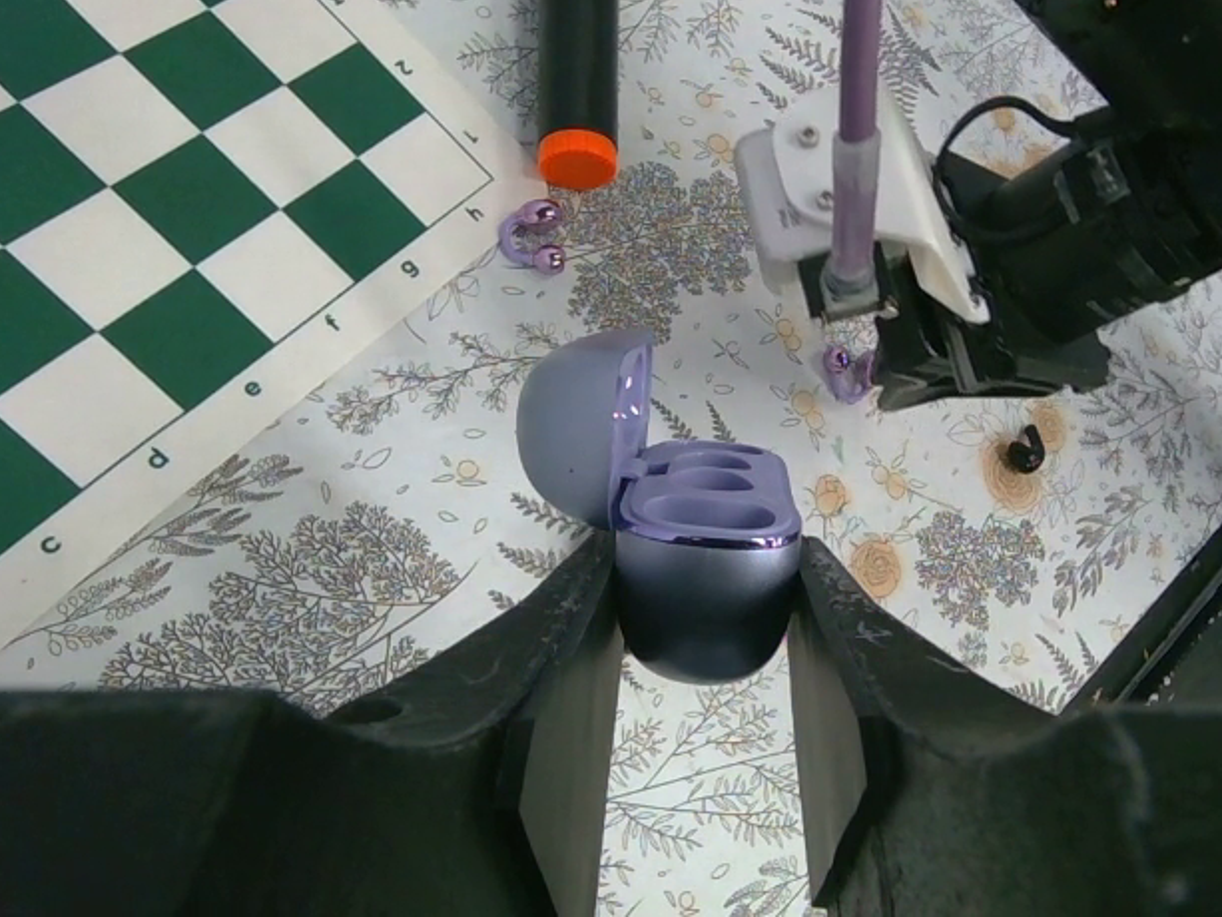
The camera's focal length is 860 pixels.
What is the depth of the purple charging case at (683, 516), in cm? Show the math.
Actual size ≈ 5.3 cm
Edge pixels: (578, 341), (769, 659)
Size in the image = √((769 - 578)² + (659 - 341)²) = 371 px
Distance from the camera = focal length × actual size / size in the image = 860 × 5.3 / 371 = 12.3 cm
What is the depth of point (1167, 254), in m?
0.241
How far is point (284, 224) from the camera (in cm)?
31.1
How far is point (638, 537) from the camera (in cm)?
11.7
